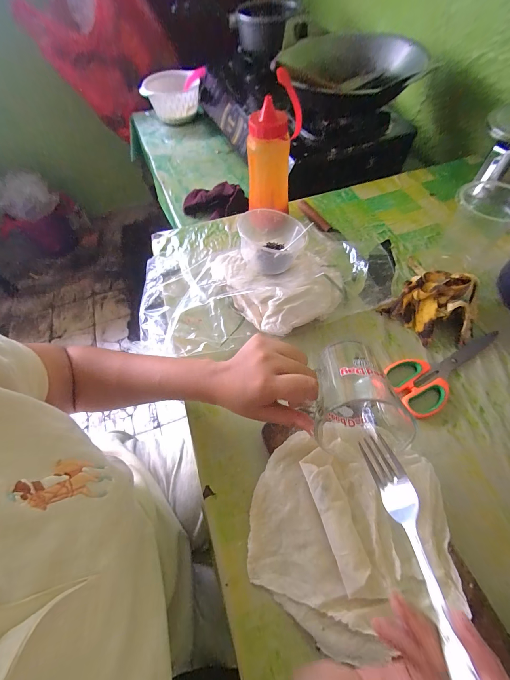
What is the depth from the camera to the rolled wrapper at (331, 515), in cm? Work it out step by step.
Opposite edges: (313, 452), (363, 587)
True span across the line of sight ≈ 14.5 cm
Apparent span = √((363 − 313)² + (587 − 452)²) = 144 px
Focal length ≈ 280 px
Depth = focal length × true span ÷ apparent span = 280 × 14.5 ÷ 144 = 28.2 cm
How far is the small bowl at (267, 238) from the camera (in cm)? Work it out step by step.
Opposite edges: (240, 242), (306, 242)
True span across the line of sight ≈ 10.5 cm
Apparent span = 306 − 240 = 66 px
Depth = focal length × true span ÷ apparent span = 280 × 10.5 ÷ 66 = 44.5 cm
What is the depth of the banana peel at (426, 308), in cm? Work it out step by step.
Opposite edges: (375, 309), (472, 308)
True span across the line of sight ≈ 14.5 cm
Apparent span = √((472 − 375)² + (309 − 308)²) = 97 px
Depth = focal length × true span ÷ apparent span = 280 × 14.5 ÷ 97 = 41.9 cm
